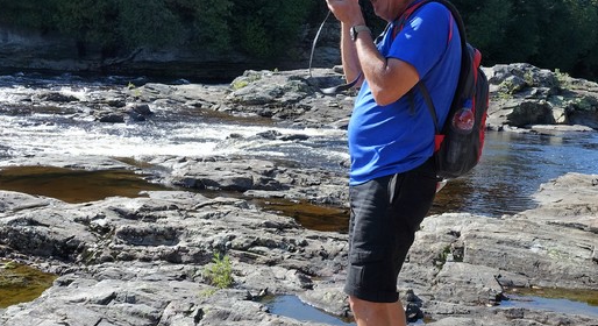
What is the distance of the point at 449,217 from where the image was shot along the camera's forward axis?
10098mm

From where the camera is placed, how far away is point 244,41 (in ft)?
161

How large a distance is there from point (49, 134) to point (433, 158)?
17.9 metres

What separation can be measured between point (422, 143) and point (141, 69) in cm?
4436

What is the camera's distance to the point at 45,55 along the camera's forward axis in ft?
148

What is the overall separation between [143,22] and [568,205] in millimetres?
35964

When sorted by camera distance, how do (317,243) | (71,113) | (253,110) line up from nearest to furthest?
(317,243), (71,113), (253,110)

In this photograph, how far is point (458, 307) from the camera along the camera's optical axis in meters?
7.03

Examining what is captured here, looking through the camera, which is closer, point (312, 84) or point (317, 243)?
point (317, 243)

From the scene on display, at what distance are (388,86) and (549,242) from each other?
21.5 feet

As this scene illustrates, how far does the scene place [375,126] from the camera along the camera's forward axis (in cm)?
342

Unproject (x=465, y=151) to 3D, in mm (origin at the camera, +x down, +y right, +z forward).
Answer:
(-54, 808, 3390)

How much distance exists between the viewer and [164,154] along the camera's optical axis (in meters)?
17.7

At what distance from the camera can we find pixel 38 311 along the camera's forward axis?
612 centimetres

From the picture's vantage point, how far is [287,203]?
12.9 metres

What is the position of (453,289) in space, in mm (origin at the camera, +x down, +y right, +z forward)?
(1385, 1691, 7661)

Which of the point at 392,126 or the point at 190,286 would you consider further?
the point at 190,286

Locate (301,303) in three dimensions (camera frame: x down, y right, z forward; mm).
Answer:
(1403, 30, 7066)

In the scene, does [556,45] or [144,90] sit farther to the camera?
[556,45]

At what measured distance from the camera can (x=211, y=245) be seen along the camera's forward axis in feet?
28.8

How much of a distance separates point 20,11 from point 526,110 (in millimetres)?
31270

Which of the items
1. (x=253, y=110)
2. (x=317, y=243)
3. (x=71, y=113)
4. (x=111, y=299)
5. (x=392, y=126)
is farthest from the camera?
(x=253, y=110)

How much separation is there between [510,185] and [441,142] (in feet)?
44.0
